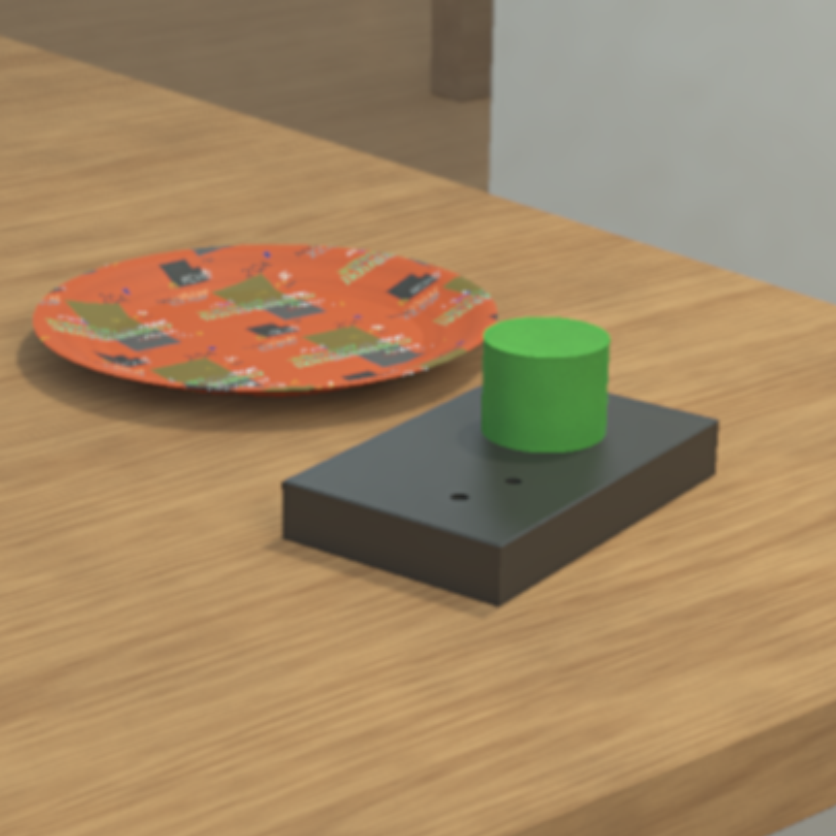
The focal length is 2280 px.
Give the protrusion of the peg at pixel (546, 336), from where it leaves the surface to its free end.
2.5 cm.

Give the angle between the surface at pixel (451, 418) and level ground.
0 degrees.

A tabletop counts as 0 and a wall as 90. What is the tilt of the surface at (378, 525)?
90 degrees.

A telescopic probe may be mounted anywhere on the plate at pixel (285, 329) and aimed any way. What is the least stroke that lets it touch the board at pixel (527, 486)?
2.4 cm.

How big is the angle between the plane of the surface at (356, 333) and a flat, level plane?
0 degrees.

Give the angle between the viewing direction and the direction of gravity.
69 degrees.

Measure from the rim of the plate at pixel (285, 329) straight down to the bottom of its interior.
0.9 cm.

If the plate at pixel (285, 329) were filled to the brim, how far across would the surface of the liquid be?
13.3 cm.

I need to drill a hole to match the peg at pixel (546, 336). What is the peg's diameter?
3.1 cm.

